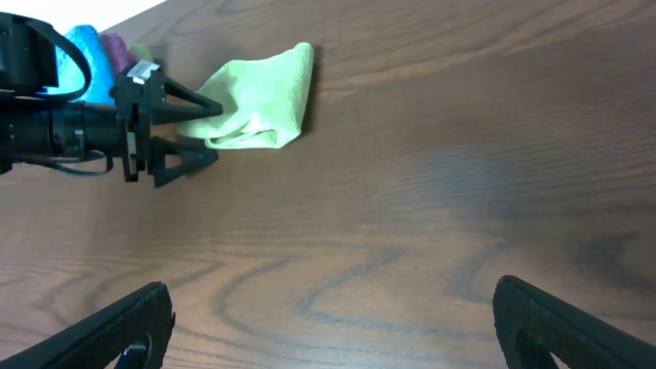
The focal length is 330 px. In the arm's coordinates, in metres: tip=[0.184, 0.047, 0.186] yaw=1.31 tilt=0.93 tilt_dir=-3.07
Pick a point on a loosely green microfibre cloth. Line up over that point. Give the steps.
Loosely green microfibre cloth: at (258, 87)
Going straight down, the gripper lands at: (425, 325)
Gap right in the picture ≈ -0.159 m
Gap up in the picture ≈ 0.262 m
Picture right, in the arm's axes = (cos(yaw), sin(yaw)) = (cos(1.31), sin(1.31)) = (0.258, 0.966)
Picture up, in the arm's axes = (-sin(yaw), cos(yaw)) = (-0.966, 0.258)
Move = gap right × picture right + gap up × picture up = -0.159 × (0.258, 0.966) + 0.262 × (-0.966, 0.258) = (-0.294, -0.086) m
Target = tip + move = (0.184, 0.047) + (-0.294, -0.086) = (-0.110, -0.039) m
Distance to move = √((-0.294)² + (-0.086)²) = 0.306 m
Already lined up (within 0.02 m)? 0.306 ≥ 0.02, so no
